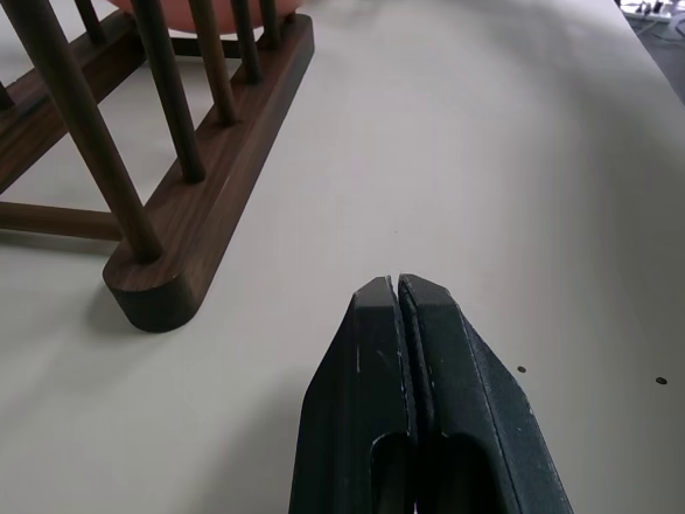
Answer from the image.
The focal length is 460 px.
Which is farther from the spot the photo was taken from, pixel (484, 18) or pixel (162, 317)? Pixel (484, 18).
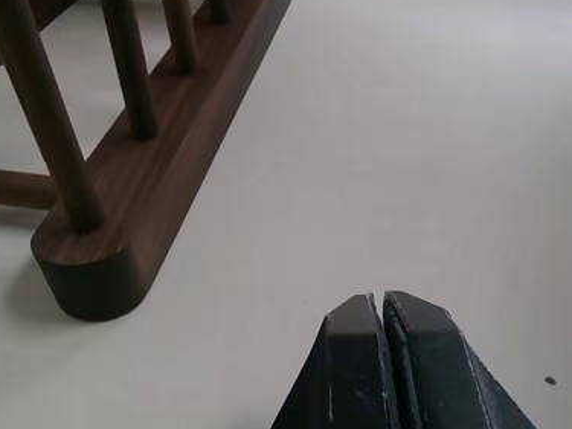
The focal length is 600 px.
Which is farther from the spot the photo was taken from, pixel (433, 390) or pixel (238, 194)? Pixel (238, 194).
